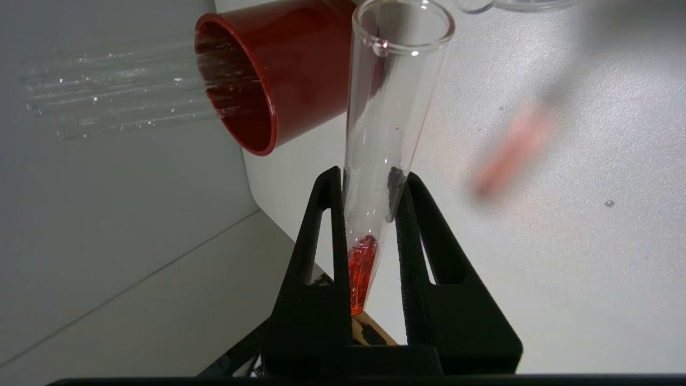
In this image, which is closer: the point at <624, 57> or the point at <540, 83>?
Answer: point at <624, 57>
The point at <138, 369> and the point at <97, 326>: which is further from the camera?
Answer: point at <138, 369>
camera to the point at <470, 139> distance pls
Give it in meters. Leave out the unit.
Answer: 0.205
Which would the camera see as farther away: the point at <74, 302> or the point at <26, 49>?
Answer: point at <74, 302>
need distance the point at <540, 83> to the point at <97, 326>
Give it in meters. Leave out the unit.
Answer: 0.592
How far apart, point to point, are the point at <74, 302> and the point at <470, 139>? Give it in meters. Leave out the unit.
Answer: 0.501
